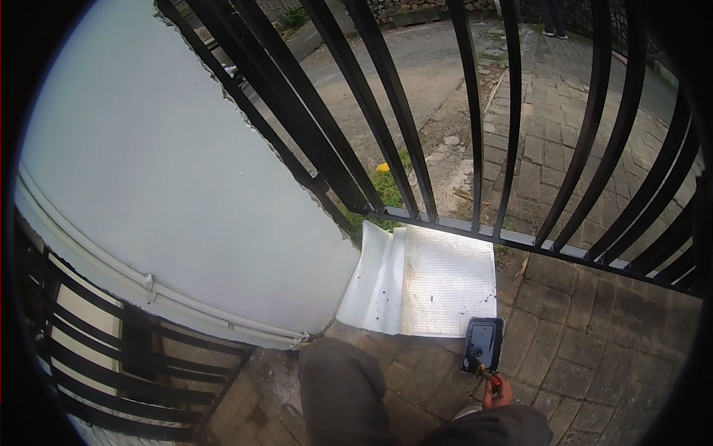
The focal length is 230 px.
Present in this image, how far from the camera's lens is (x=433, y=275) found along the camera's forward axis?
2.372 ft

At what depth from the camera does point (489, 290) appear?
635mm

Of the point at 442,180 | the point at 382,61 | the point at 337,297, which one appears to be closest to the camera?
the point at 382,61

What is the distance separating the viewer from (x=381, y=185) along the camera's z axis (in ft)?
3.524

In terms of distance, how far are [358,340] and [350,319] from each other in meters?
0.086

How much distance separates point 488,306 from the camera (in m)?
0.614

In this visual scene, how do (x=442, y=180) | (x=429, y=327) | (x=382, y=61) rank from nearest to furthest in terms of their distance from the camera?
(x=382, y=61), (x=429, y=327), (x=442, y=180)

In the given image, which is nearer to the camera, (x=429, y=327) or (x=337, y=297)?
(x=429, y=327)

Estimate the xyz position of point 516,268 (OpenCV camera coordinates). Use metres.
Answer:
(0.522, 0.137, 0.635)

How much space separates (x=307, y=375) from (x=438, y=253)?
57.9cm

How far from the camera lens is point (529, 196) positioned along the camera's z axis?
0.730 meters

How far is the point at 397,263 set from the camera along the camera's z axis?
2.544 feet

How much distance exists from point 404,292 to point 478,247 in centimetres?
29.7

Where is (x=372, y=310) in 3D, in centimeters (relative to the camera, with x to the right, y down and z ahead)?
(3.4, 29.0, 77.5)

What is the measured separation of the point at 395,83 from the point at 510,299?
0.697 metres

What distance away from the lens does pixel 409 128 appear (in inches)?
16.26

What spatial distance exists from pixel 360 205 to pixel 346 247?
171 mm

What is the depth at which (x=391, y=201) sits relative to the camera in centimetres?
96.9

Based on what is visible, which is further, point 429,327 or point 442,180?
point 442,180

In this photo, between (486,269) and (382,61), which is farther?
(486,269)

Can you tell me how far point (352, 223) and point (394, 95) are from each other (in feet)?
2.178

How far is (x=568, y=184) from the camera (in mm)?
285

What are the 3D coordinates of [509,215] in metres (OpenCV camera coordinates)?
(0.548, -0.047, 0.720)
